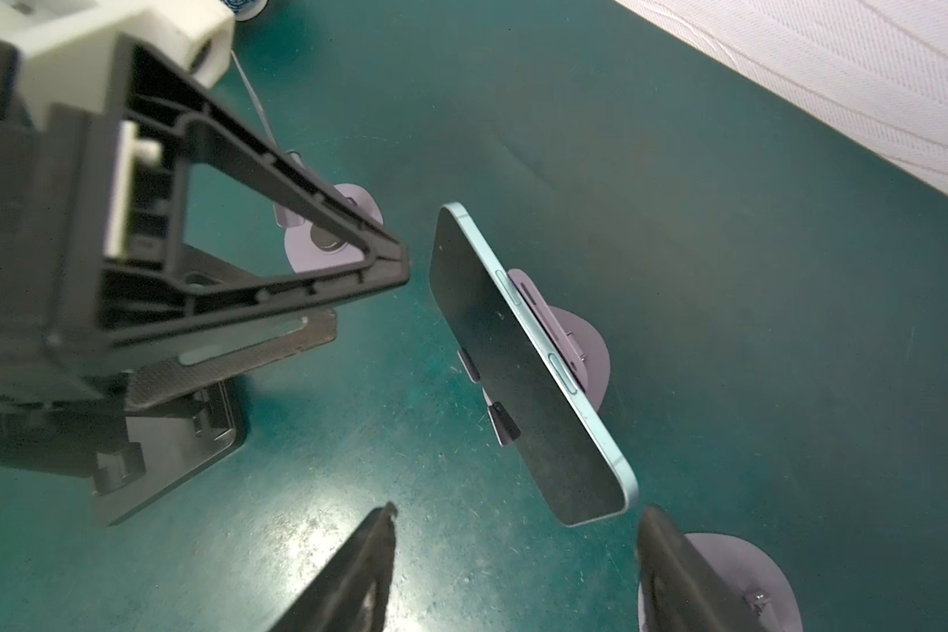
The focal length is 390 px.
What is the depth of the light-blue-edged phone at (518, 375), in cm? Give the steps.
Actual span ≈ 14.4 cm
Opposite edges: (434, 240), (607, 516)
Apparent span = √((607 − 434)² + (516 − 240)²) = 326 px
Distance = focal length × actual span / apparent span = 390 × 14.4 / 326 = 17.2 cm
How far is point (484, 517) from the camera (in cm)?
24.5
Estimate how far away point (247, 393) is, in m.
0.30
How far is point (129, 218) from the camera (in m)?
0.08
